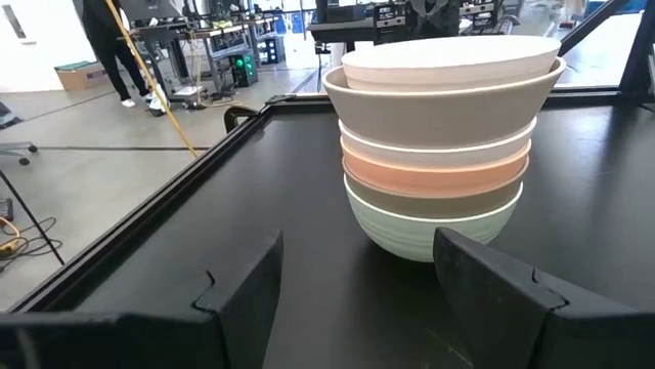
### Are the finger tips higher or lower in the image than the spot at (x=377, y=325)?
higher

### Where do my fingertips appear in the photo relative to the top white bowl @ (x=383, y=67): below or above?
below

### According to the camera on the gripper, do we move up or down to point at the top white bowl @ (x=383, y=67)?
up

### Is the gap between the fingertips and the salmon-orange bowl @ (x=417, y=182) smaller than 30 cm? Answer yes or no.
yes

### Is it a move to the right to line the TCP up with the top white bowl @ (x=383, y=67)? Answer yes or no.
yes

